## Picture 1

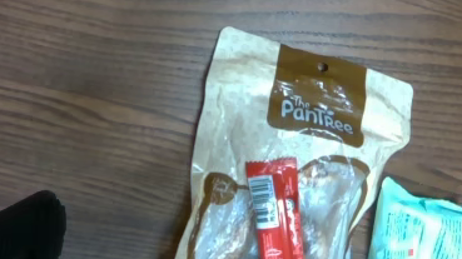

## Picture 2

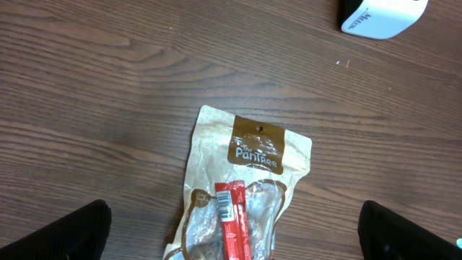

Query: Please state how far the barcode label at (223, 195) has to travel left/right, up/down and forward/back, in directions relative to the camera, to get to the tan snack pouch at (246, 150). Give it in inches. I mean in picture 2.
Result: right by 1.0 inches, up by 1.9 inches, forward by 0.5 inches
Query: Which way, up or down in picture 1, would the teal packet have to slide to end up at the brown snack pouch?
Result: up
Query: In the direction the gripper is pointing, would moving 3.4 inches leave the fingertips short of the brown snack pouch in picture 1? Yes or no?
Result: yes
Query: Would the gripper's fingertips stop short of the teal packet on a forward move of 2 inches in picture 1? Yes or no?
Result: yes
